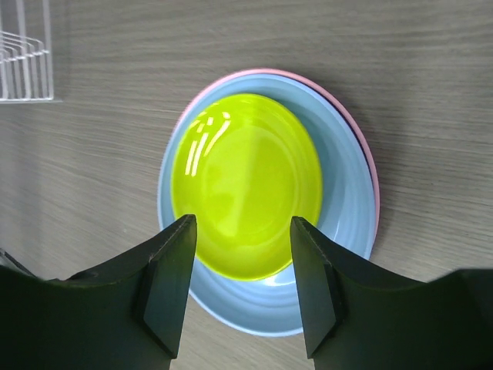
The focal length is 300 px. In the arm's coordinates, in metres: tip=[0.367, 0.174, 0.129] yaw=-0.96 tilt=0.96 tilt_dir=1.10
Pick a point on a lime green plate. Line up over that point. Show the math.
Lime green plate: pixel (247, 173)
Spot straight below the gripper: (306, 204)
Gap right in the image ~ -0.057 m
Gap up in the image ~ 0.020 m
Image right, in the arm's axes = (cos(yaw), sin(yaw)) = (cos(-0.96), sin(-0.96)) = (0.574, -0.819)
Image up, in the arm's axes = (-sin(yaw), cos(yaw)) = (0.819, 0.574)
Move = gap right * image right + gap up * image up = -0.057 * (0.574, -0.819) + 0.020 * (0.819, 0.574) = (-0.016, 0.058) m
Goal = tip + move = (0.367, 0.174) + (-0.016, 0.058) = (0.351, 0.232) m
Length of the move = sqrt((-0.016)**2 + 0.058**2) = 0.060 m
Lined up before the move (within 0.02 m)? 0.060 >= 0.02, so no
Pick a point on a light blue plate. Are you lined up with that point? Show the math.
Light blue plate: pixel (263, 307)
Spot straight below the gripper: (306, 204)
Gap right in the image ~ -0.037 m
Gap up in the image ~ -0.088 m
Image right, in the arm's axes = (cos(yaw), sin(yaw)) = (cos(-0.96), sin(-0.96)) = (0.574, -0.819)
Image up, in the arm's axes = (-sin(yaw), cos(yaw)) = (0.819, 0.574)
Move = gap right * image right + gap up * image up = -0.037 * (0.574, -0.819) + (-0.088) * (0.819, 0.574) = (-0.093, -0.020) m
Goal = tip + move = (0.367, 0.174) + (-0.093, -0.020) = (0.274, 0.154) m
Length of the move = sqrt((-0.093)**2 + (-0.020)**2) = 0.095 m
Lined up (within 0.02 m)? 0.095 >= 0.02, so no
